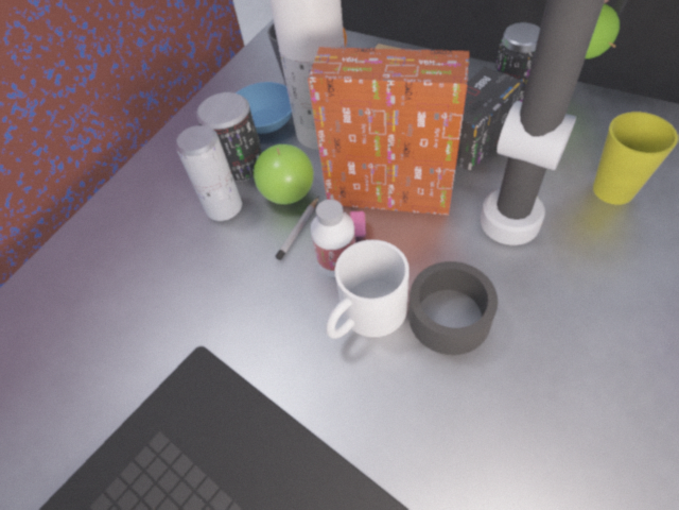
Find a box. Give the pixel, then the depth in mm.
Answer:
(485, 114), 680 mm

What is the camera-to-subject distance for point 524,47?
28.18 inches

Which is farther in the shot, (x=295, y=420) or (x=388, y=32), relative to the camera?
(x=388, y=32)

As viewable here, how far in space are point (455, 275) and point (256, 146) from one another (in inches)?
13.53

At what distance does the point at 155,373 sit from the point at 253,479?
0.179 metres

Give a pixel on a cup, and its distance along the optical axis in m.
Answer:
(628, 164), 0.614 m

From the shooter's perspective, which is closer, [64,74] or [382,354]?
[382,354]

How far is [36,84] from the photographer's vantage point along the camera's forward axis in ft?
2.478

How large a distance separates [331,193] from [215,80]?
0.380m

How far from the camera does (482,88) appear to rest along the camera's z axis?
71.1 cm

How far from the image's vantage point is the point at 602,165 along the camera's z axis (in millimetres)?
656

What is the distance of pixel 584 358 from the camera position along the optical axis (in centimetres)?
56.3

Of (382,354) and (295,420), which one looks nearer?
(295,420)

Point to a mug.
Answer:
[370, 279]

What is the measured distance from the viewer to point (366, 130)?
0.597 metres

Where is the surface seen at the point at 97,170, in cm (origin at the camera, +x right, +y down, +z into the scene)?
(-43.3, -15.1, 90.7)

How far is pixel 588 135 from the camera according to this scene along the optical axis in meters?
0.759

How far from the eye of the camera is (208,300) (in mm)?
649

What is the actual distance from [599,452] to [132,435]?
484 millimetres

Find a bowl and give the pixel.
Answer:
[267, 105]

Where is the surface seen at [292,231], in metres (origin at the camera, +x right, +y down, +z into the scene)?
(-0.064, -0.032, 0.690)
